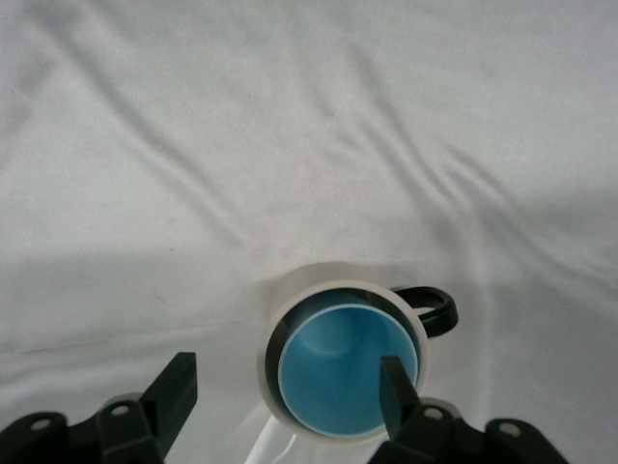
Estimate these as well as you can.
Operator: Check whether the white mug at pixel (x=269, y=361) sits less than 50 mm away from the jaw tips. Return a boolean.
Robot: true
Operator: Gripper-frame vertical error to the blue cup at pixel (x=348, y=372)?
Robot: down by 3.9 cm
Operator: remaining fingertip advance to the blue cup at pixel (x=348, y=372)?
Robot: 8.7 cm
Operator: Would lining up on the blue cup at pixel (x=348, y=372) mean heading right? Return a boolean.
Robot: true
